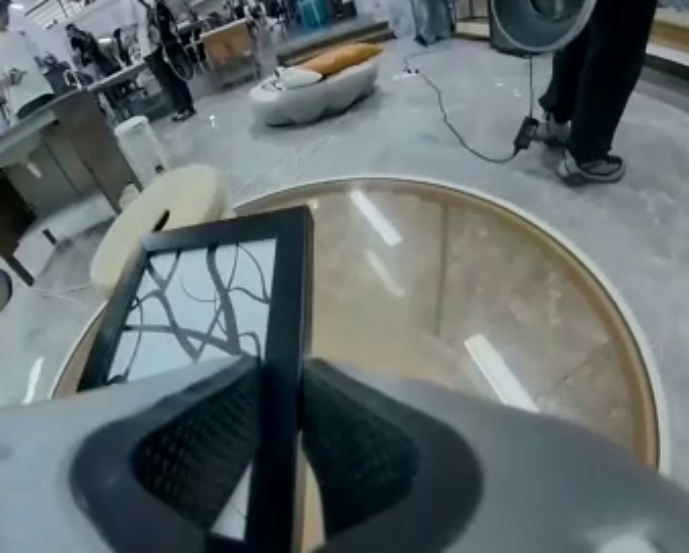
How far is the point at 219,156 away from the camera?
5.904 feet

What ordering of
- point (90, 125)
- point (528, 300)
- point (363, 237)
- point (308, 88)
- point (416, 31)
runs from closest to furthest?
1. point (528, 300)
2. point (363, 237)
3. point (90, 125)
4. point (308, 88)
5. point (416, 31)

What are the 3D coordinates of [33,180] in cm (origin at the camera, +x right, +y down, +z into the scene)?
(-179.7, -47.4, 117.7)

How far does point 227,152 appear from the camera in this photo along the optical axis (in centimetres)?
180.8

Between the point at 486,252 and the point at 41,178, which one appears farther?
the point at 41,178

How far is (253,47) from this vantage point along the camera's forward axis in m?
3.004

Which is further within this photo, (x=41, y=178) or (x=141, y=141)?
(x=141, y=141)

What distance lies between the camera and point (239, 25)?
2718 millimetres

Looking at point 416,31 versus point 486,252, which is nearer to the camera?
point 486,252

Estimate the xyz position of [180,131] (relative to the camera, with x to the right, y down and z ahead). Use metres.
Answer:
(-1.550, -1.357, 2.444)

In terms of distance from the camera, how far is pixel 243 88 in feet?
9.907

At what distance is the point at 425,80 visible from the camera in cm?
194.0

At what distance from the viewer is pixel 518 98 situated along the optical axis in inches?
59.12

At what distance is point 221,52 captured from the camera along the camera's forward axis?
2872mm

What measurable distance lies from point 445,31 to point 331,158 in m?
2.559

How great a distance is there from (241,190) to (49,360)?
115.6cm

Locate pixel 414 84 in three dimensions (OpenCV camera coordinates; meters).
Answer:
(0.543, -1.295, 1.907)

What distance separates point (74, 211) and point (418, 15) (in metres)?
3.527

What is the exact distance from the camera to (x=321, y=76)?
4.996 feet

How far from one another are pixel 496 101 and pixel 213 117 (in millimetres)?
2406

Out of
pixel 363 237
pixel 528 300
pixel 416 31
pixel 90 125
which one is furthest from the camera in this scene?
pixel 416 31

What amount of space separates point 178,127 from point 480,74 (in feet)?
9.183

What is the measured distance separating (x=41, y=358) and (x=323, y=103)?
1962mm
